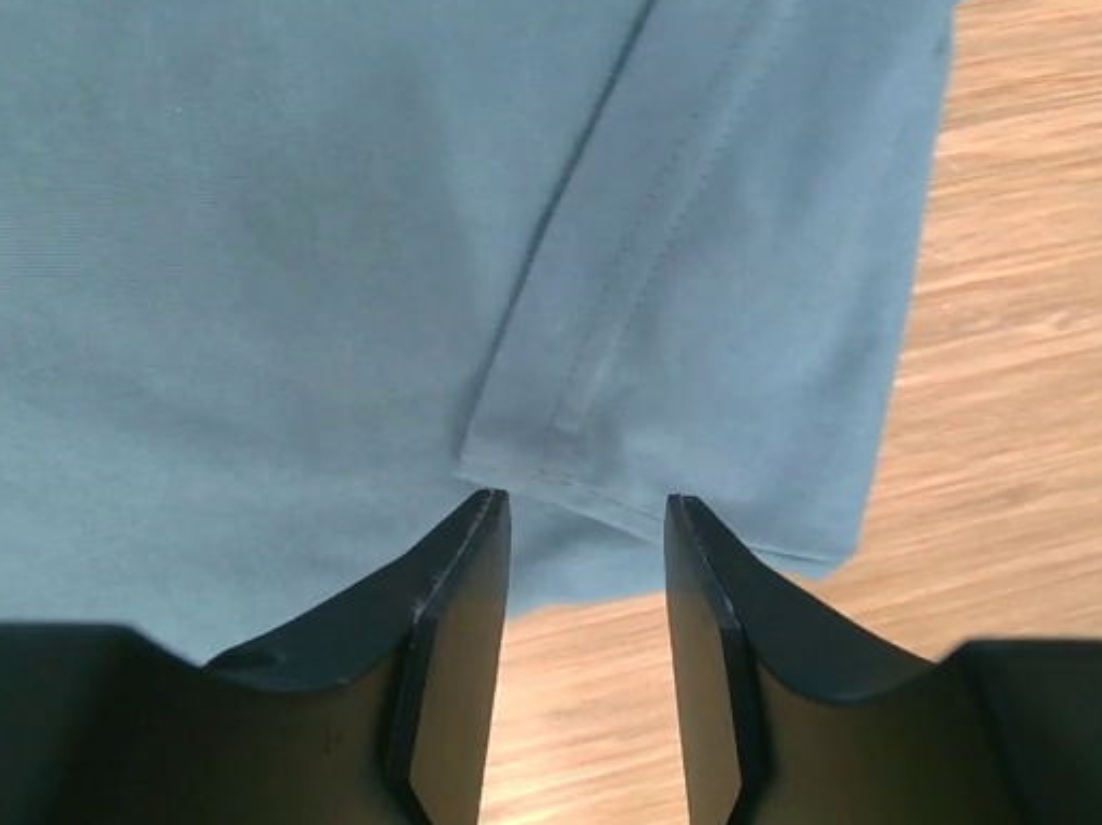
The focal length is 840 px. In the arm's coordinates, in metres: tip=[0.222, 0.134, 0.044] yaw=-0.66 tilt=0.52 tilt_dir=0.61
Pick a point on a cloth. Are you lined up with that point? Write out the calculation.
Cloth: at (329, 218)
Where the gripper would land: (557, 439)
Offset right in the image ≈ -0.042 m
Offset up in the image ≈ 0.048 m
Image right, in the arm's axes = (cos(yaw), sin(yaw)) = (cos(-0.66), sin(-0.66)) = (0.790, -0.613)
Image up, in the arm's axes = (-sin(yaw), cos(yaw)) = (0.613, 0.790)
Move = offset right · image right + offset up · image up = -0.042 · (0.790, -0.613) + 0.048 · (0.613, 0.790) = (-0.004, 0.064) m
Target = tip + move = (0.222, 0.134) + (-0.004, 0.064) = (0.218, 0.198) m
Length of the move = √((-0.004)² + 0.064²) = 0.064 m
Lined up (within 0.02 m)? 0.064 ≥ 0.02, so no
